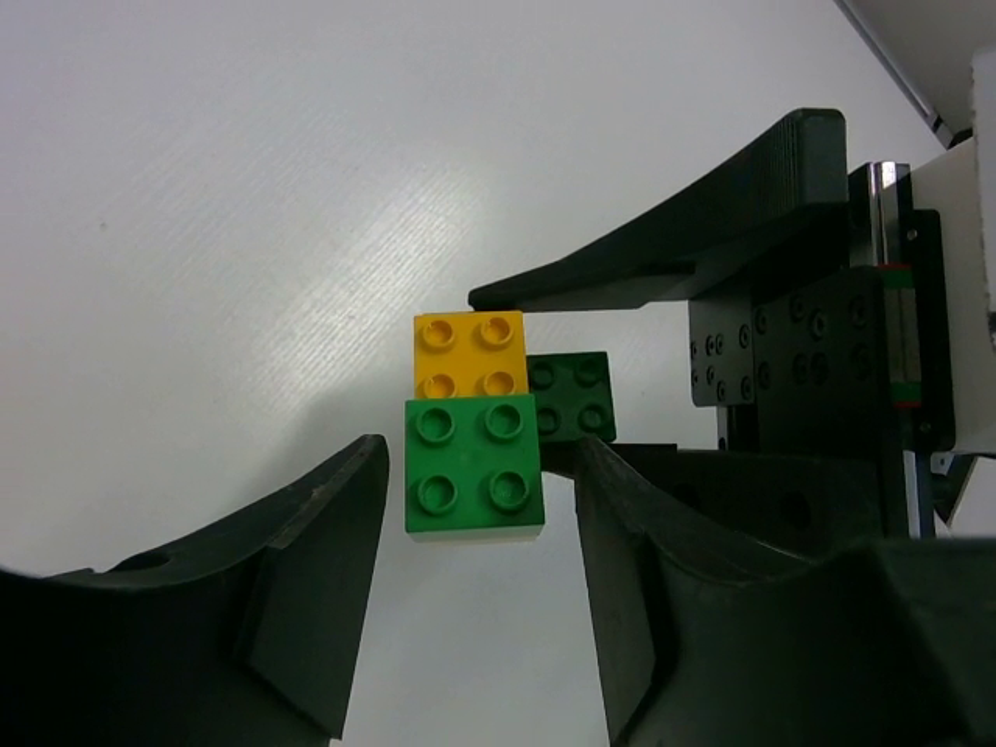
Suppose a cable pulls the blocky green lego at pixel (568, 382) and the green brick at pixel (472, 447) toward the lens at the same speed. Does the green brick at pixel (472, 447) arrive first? yes
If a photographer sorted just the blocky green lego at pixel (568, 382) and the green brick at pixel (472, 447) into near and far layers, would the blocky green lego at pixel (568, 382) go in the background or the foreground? the background
